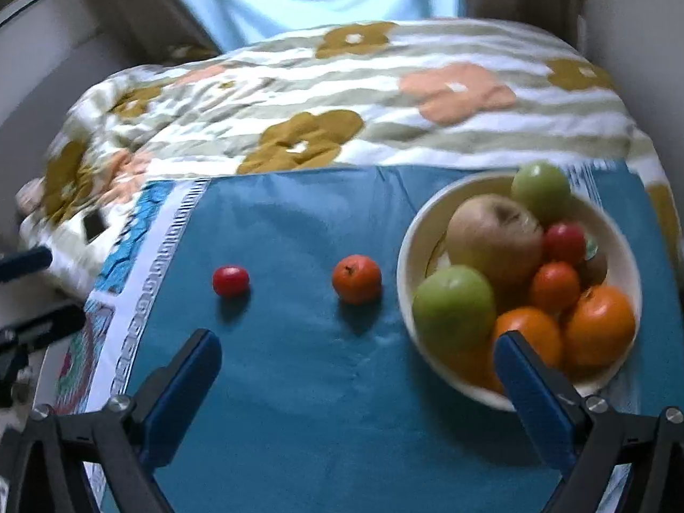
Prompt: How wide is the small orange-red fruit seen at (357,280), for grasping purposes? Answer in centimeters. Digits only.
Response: 3.8

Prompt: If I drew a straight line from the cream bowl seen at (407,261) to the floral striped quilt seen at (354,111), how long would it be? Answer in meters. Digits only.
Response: 0.571

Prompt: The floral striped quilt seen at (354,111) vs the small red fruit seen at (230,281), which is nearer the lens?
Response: small red fruit

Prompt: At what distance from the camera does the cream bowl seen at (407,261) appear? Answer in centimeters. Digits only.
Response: 23.7

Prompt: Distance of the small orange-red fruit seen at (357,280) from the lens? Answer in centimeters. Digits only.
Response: 24.2

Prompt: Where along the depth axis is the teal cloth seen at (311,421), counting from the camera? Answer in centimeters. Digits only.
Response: 21.2

